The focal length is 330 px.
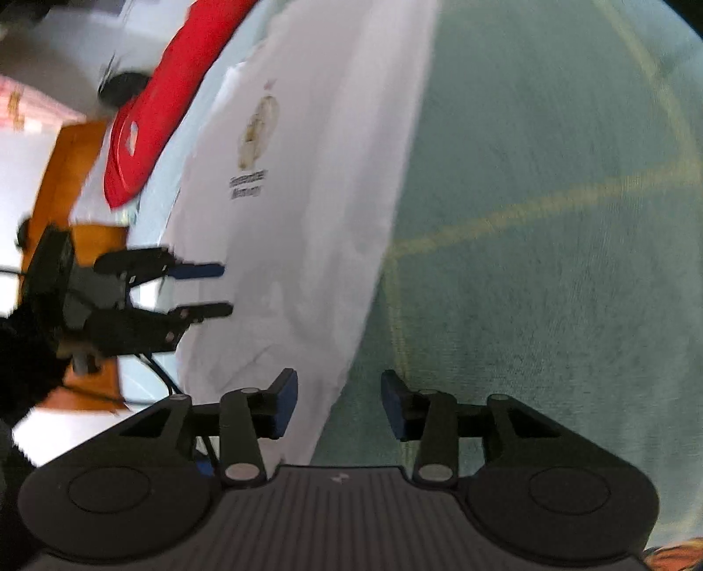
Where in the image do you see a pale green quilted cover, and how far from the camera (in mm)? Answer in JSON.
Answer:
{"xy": [548, 246], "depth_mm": 111}

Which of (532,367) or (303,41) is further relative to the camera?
(303,41)

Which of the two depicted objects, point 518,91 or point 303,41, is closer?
point 518,91

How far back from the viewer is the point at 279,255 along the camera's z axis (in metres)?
0.245

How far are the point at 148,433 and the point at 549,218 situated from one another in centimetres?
15.9

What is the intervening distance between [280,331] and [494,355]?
0.156 m

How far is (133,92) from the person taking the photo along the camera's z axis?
1.305 metres

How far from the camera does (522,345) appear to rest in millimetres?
118

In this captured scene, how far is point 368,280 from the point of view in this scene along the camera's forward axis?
0.592 ft

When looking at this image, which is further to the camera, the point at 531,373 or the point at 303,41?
the point at 303,41

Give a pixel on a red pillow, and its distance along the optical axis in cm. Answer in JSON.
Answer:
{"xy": [154, 113], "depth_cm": 70.9}

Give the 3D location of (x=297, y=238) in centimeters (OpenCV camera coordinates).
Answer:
(-3.2, -4.6, 22.9)

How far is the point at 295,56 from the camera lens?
0.253m

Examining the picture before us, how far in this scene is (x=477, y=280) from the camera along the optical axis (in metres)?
0.135

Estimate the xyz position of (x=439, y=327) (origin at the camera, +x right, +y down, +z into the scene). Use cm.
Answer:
(4.5, 1.1, 14.8)

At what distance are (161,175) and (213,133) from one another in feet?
1.546

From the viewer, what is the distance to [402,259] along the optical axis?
0.542ft

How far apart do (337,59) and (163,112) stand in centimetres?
76.4

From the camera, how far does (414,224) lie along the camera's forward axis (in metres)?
0.160
